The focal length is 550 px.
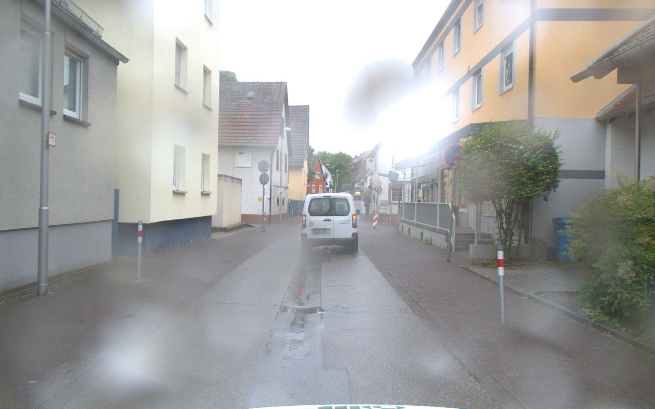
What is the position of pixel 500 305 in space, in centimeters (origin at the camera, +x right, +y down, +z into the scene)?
(250, 149, 819)

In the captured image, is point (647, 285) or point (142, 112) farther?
point (142, 112)

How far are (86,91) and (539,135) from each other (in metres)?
9.83

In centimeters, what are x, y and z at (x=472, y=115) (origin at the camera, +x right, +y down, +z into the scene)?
(516, -301, 2032)

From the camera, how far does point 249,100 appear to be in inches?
1596

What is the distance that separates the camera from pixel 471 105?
2055 centimetres

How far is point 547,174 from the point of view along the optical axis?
42.1ft

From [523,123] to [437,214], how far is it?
741 cm

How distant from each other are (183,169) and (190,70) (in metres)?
2.84

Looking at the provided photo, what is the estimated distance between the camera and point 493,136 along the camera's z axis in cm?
1297

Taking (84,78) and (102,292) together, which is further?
(84,78)

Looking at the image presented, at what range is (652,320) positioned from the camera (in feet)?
20.9

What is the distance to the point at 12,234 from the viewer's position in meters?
8.17

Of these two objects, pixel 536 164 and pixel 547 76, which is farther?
pixel 547 76

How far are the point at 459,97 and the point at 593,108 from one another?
340 inches

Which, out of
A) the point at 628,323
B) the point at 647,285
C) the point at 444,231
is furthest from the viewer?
the point at 444,231

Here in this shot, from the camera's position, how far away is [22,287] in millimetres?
8488

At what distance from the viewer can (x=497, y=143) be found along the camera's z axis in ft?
41.2

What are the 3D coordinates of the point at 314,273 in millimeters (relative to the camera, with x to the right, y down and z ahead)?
(-538, 2055, 16394)

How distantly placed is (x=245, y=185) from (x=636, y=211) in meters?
33.2

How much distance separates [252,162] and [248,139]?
58.4 inches

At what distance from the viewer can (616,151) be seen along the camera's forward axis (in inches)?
536

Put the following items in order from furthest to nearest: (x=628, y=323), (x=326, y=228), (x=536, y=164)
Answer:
(x=326, y=228), (x=536, y=164), (x=628, y=323)
